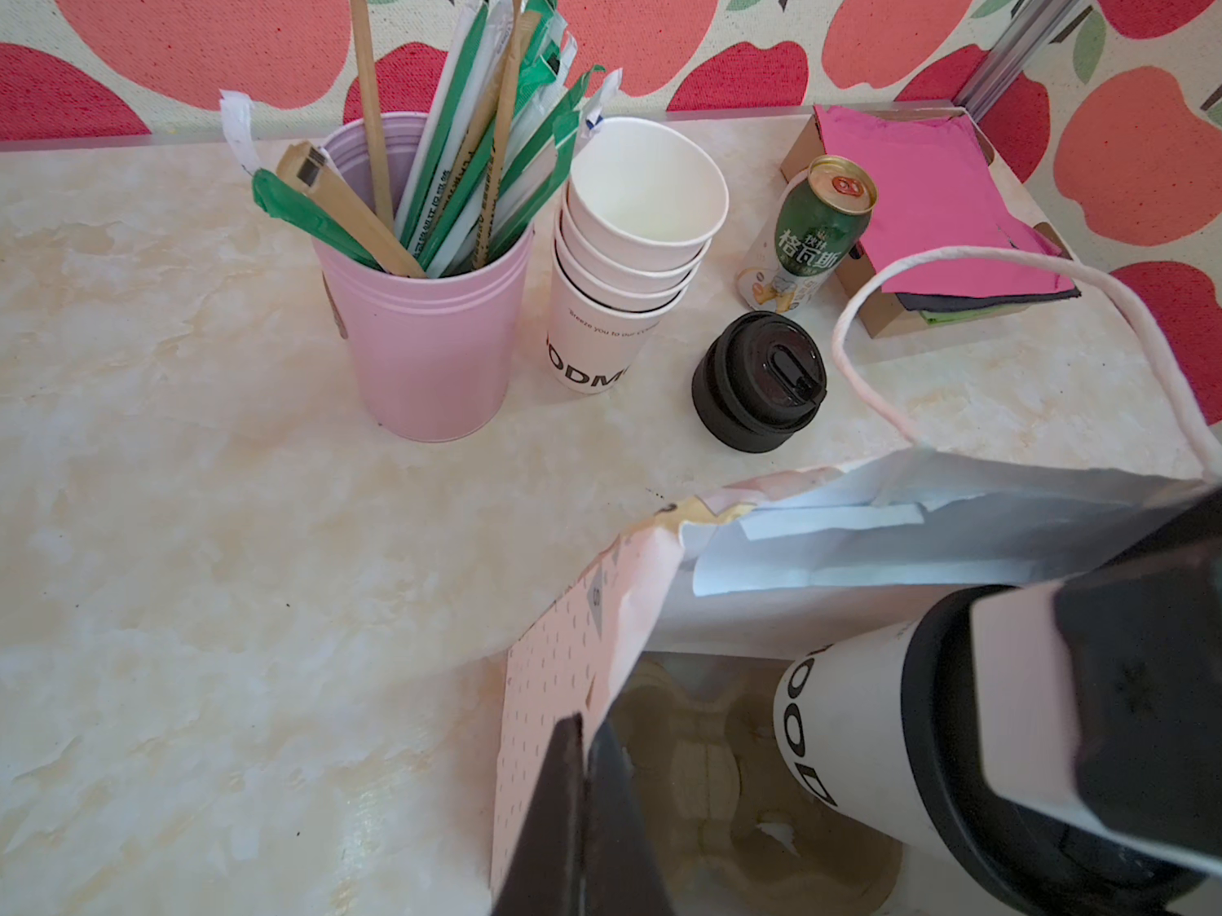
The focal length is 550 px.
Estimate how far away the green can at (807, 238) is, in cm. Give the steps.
Real size ~ 5.9 cm
Opposite edges: (775, 214), (839, 262)
Size in pixels = sqrt((839 - 775)**2 + (262 - 214)**2) = 80 px
Distance from the camera = focal length * real size / size in pixels = 550 * 5.9 / 80 = 40.6 cm
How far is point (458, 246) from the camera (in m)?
0.303
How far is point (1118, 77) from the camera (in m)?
0.613
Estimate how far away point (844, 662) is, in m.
0.215
